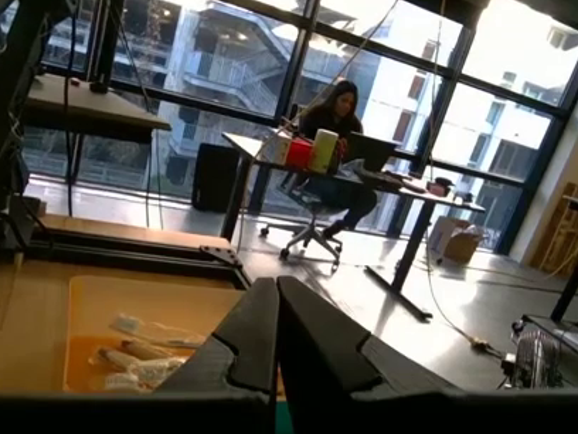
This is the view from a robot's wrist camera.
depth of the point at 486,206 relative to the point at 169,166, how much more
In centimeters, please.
Estimated 116cm.

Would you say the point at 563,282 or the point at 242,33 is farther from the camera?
My answer is the point at 563,282.

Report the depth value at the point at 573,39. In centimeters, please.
427cm from the camera.

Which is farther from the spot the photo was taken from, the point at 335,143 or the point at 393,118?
My answer is the point at 393,118.

